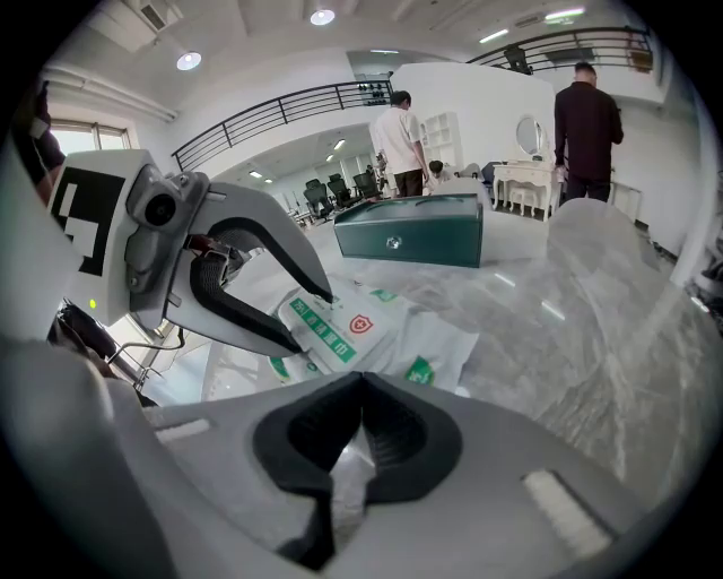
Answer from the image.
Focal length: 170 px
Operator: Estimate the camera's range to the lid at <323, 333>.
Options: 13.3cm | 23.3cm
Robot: 13.3cm
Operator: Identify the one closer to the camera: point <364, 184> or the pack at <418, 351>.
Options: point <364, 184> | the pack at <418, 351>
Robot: the pack at <418, 351>
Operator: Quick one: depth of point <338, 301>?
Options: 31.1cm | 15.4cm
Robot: 15.4cm
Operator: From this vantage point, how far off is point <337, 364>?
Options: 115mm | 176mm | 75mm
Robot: 115mm
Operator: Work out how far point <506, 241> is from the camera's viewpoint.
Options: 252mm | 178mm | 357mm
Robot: 252mm
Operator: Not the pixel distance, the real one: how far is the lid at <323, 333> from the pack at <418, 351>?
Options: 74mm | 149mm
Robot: 74mm
